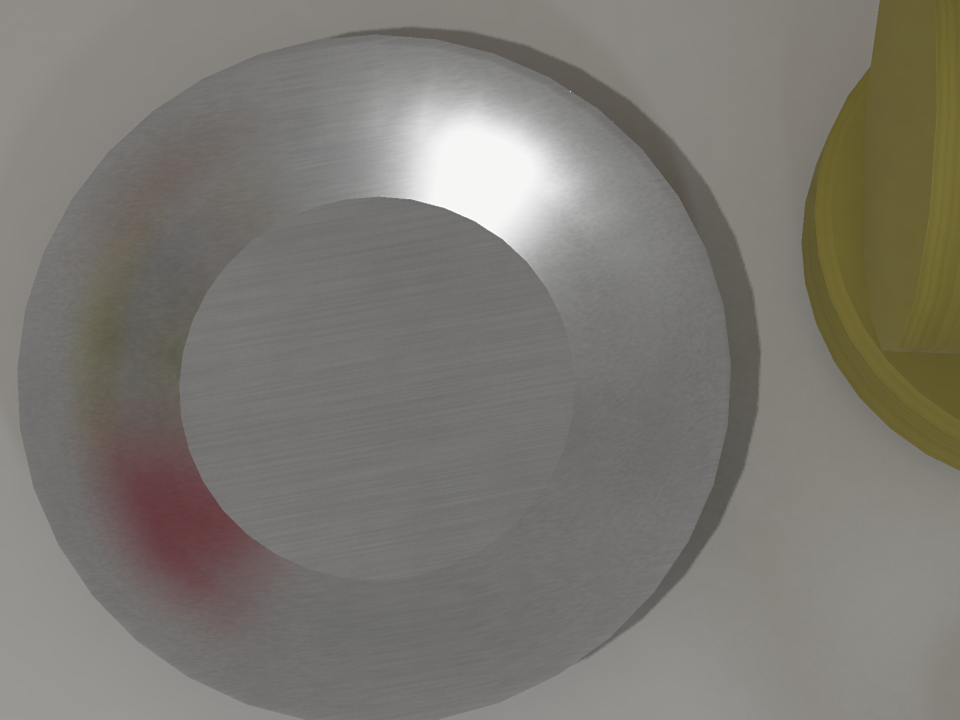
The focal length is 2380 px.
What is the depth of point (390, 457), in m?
0.680
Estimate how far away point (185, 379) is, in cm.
68.6
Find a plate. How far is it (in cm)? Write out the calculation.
Location: (374, 379)
Opposite edges: (18, 377), (729, 377)
Size in the image = 729 - 18 = 711 px
Real size ≈ 19.9 cm
Depth = focal length * real size / size in the image = 2380 * 19.9 / 711 = 66.6 cm
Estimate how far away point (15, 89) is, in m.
0.713
